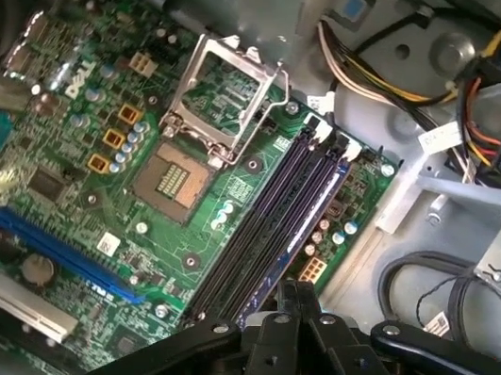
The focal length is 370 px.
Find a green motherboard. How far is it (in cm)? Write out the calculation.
Pixel: (134, 199)
Opposite edges: (31, 290), (192, 32)
Span in pixels = √((192 - 31)² + (290 - 32)²) = 304 px
True span ≈ 19.9 cm
Depth = focal length · true span / span in pixels = 370 · 19.9 / 304 = 24.2 cm
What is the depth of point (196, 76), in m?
0.23
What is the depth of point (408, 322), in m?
0.26
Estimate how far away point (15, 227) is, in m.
0.23
